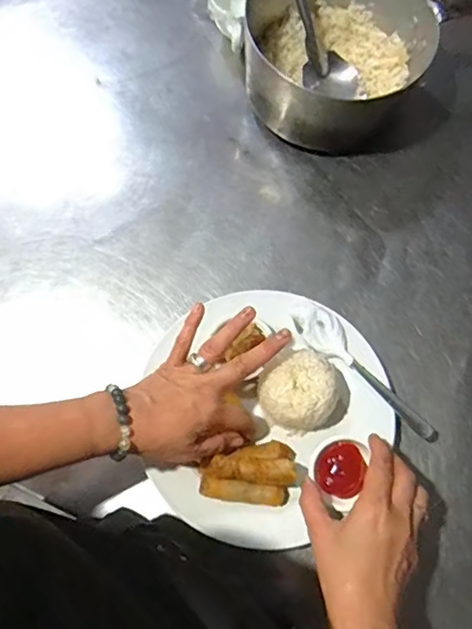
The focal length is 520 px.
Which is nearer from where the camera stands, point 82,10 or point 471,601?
point 471,601

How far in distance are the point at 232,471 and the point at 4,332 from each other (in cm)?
30.7

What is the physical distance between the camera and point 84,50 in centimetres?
71.0

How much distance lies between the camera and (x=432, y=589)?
1.630ft

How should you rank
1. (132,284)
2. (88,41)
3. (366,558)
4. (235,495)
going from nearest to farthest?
(366,558) < (235,495) < (132,284) < (88,41)

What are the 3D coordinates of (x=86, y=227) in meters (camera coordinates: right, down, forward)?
(-0.179, -0.103, 0.620)

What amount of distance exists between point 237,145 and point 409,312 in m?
0.295

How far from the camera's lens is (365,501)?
0.423 meters

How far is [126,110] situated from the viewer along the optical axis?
684 millimetres

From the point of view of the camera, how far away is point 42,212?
625 mm

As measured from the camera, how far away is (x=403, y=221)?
24.79 inches

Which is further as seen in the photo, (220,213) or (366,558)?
(220,213)

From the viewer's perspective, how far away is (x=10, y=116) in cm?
66.8

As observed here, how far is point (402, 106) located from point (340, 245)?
0.662ft

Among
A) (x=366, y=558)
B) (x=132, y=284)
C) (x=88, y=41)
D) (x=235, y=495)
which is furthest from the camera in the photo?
(x=88, y=41)

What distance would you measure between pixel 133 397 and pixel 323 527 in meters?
0.194

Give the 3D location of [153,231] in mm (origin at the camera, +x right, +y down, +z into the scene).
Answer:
(-99, -99, 623)

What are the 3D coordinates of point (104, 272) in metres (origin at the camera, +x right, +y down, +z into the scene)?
(-0.154, -0.048, 0.606)

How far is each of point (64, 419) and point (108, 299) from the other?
0.706 feet

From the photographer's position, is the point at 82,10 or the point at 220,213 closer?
the point at 220,213

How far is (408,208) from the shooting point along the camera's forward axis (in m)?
0.634

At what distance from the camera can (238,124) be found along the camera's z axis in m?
0.680

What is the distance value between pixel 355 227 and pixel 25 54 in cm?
49.5
